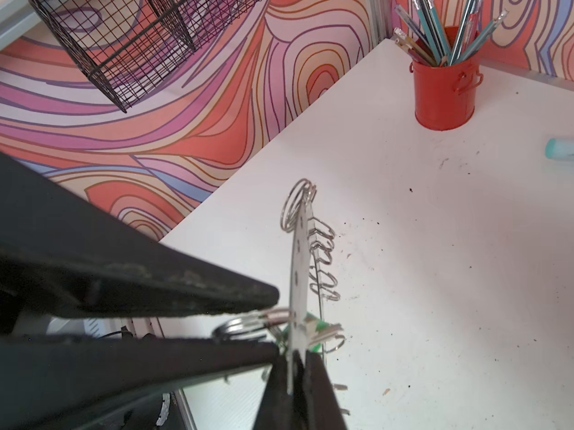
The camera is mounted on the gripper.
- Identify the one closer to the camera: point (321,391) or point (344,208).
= point (321,391)
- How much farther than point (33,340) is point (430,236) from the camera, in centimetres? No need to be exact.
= 36
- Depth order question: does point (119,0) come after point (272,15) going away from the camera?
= No
